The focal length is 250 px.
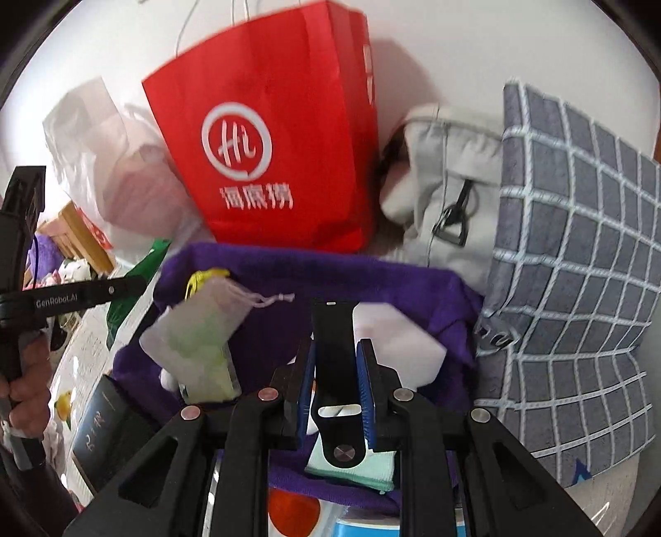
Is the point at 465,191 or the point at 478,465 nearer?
the point at 478,465

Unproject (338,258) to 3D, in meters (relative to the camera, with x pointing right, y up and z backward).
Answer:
(0.002, 0.023, -0.254)

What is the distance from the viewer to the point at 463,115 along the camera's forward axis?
0.505 ft

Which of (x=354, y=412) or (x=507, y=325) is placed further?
(x=507, y=325)

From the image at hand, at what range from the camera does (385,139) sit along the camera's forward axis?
274 millimetres

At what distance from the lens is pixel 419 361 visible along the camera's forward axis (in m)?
0.149

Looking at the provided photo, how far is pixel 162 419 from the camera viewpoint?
158 mm

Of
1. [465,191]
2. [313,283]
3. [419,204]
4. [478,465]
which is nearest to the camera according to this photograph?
[478,465]

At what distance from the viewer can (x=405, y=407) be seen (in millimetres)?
70

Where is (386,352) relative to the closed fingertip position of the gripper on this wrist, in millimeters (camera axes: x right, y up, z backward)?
(30, -7, -19)

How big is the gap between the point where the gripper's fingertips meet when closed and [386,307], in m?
0.086

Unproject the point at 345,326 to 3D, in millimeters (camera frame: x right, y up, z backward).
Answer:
(5, -24, -133)

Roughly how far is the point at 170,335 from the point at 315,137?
21.2 centimetres

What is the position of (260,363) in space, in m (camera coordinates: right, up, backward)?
(-0.071, -0.077, -0.223)

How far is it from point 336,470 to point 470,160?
0.258 metres

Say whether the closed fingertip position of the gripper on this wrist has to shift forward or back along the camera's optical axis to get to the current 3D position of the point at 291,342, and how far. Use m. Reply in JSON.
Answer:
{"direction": "forward", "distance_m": 0.105}

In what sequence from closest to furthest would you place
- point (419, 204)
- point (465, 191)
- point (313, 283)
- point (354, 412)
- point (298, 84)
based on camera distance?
point (354, 412) < point (298, 84) < point (465, 191) < point (419, 204) < point (313, 283)

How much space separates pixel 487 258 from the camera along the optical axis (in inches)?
7.92

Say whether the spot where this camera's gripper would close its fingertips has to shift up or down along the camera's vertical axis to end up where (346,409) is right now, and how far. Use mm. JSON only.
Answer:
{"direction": "down", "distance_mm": 22}

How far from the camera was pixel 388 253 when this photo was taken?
30.4 centimetres

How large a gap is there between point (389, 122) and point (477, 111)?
5.29 inches

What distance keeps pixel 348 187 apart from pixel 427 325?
5.58 inches

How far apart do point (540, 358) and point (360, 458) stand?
0.181 m

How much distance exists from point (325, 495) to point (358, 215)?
0.241 m

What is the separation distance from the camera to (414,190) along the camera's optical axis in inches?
8.82

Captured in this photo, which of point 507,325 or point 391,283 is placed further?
point 391,283

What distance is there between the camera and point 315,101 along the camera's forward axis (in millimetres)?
164
